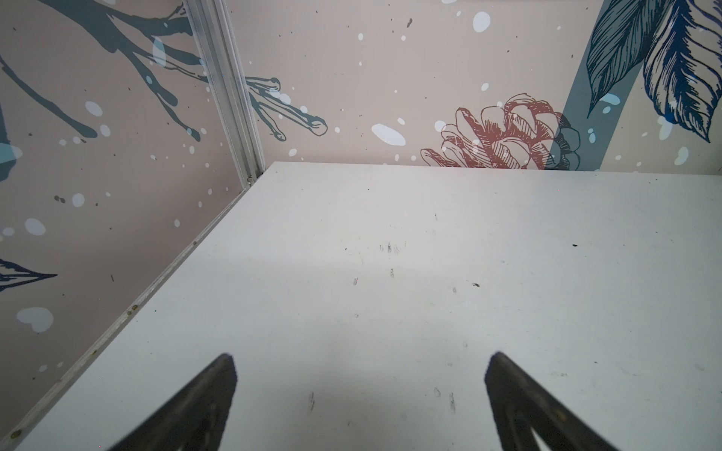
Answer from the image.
Please report the distance between the lens and pixel (506, 246).
=> Pixel (506, 246) lies at roughly 29.6 cm from the camera.
between pixel (527, 262) and pixel (377, 42) which is further from camera
=> Comparing pixel (527, 262) with pixel (377, 42), the object at greater depth is pixel (377, 42).
How far is pixel (377, 42) away from pixel (291, 310)?
=> The real-world distance between pixel (377, 42) and pixel (291, 310) is approximately 38.1 cm.
